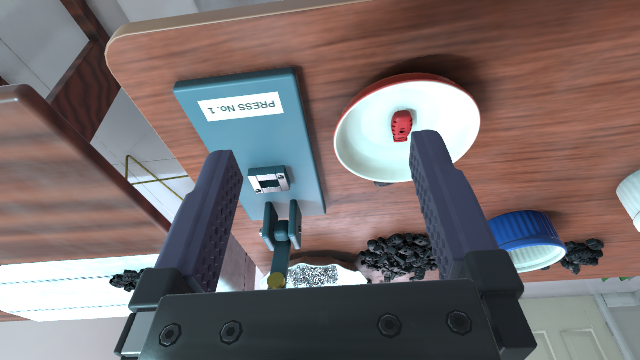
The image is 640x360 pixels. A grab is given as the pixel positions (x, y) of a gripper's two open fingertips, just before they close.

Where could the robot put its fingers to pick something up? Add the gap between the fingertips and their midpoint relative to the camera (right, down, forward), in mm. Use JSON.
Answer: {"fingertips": [[238, 185], [304, 168]], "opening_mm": 70, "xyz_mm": [-47, -3, 307]}

